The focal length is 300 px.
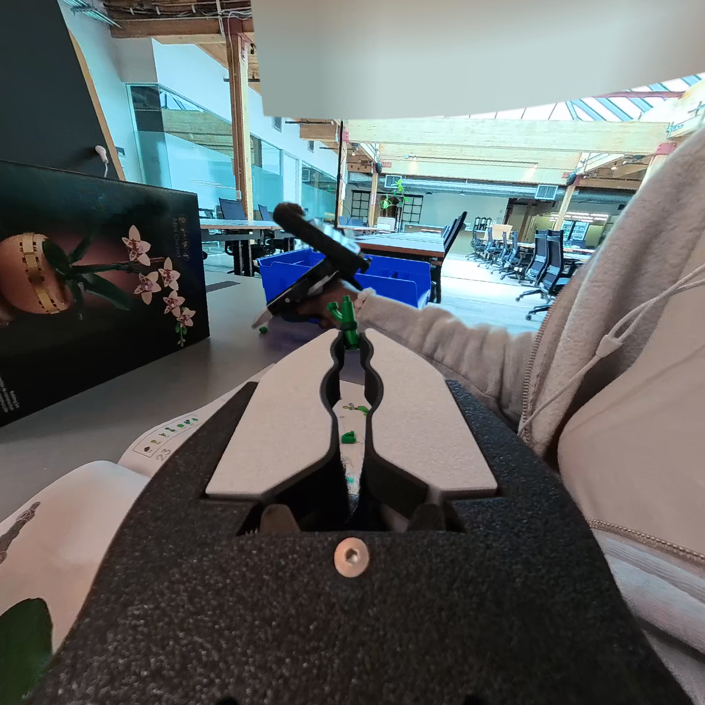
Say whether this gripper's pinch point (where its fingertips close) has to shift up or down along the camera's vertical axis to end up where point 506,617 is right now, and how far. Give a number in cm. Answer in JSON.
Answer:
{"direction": "down", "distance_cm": 4.7}

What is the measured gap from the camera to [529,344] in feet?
1.100

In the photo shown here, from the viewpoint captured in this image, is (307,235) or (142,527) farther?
(307,235)

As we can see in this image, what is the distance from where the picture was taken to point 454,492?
6.4 cm

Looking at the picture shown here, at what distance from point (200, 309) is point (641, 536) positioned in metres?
0.465

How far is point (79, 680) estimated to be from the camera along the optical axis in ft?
0.129

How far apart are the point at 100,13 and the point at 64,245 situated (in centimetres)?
589.3

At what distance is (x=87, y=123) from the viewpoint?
35.9 centimetres

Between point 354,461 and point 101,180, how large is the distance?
0.328 metres

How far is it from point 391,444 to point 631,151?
760.2cm

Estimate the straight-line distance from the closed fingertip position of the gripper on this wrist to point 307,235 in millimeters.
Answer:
261

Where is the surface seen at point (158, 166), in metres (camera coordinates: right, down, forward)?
(-3.048, -2.921, 4.646)

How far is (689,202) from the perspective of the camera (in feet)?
0.654

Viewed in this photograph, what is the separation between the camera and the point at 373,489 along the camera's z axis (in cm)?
7.8

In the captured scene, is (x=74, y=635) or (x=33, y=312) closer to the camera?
(x=74, y=635)

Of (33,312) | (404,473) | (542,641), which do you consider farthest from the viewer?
(33,312)

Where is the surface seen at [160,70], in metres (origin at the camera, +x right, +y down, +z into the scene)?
(-2.695, -3.951, 4.147)

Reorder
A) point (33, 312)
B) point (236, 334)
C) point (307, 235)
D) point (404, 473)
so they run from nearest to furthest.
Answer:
point (404, 473) < point (33, 312) < point (307, 235) < point (236, 334)

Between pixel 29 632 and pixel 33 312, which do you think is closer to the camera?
pixel 29 632

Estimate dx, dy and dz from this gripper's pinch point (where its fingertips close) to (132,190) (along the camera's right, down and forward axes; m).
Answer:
(-0.215, -0.148, 0.144)

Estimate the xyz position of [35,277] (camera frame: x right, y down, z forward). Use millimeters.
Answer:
(-250, -59, 233)

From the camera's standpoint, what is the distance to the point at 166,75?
4.216 metres

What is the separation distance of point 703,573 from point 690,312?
0.478 ft

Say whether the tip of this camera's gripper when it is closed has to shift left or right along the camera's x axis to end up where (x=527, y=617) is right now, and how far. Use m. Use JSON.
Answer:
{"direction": "right", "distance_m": 0.025}

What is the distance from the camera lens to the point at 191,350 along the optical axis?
391 mm

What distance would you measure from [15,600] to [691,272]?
0.408 meters

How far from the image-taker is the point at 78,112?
350mm
